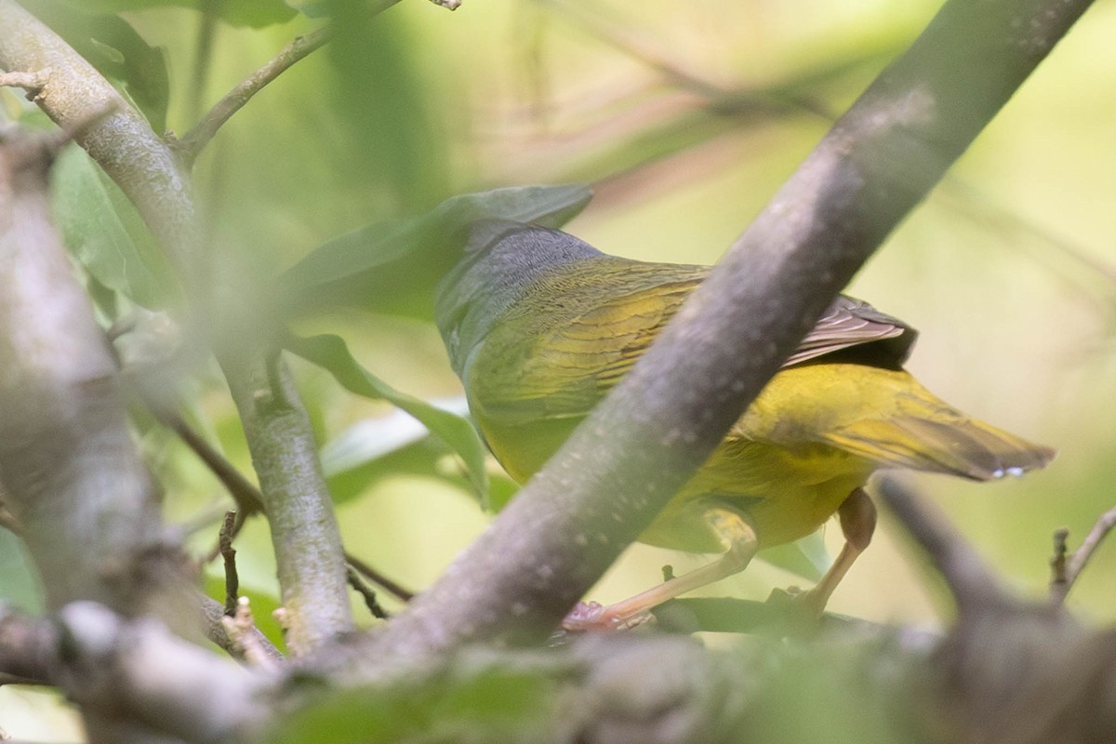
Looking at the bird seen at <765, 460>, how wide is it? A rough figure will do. 6 centimetres.
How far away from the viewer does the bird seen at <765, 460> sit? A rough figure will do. 26 centimetres.
